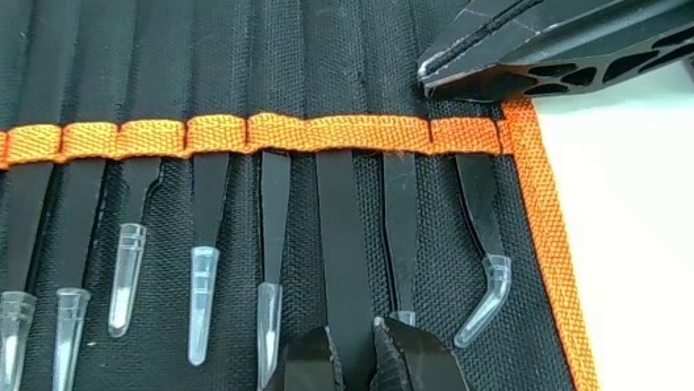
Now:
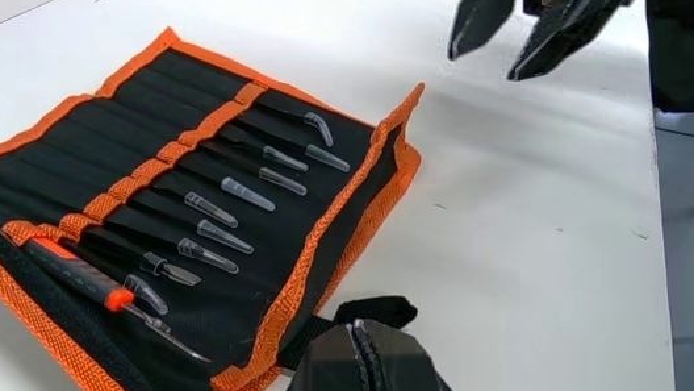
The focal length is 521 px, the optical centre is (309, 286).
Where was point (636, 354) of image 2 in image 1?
out of view
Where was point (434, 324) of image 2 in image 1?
out of view
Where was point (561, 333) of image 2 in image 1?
out of view
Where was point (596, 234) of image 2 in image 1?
out of view
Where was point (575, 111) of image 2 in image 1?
out of view
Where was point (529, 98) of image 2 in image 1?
out of view
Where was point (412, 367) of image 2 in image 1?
on the gripper
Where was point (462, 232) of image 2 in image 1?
out of view
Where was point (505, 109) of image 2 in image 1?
out of view
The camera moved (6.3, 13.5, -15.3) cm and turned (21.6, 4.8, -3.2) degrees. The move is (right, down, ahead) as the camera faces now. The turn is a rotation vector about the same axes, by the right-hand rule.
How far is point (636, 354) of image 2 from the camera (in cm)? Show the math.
Same point in image 1: out of view, so can't triangulate
Estimated depth ≈ 18.3 cm
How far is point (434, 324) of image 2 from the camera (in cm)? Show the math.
Same point in image 1: out of view, so can't triangulate
Estimated depth ≈ 18.4 cm
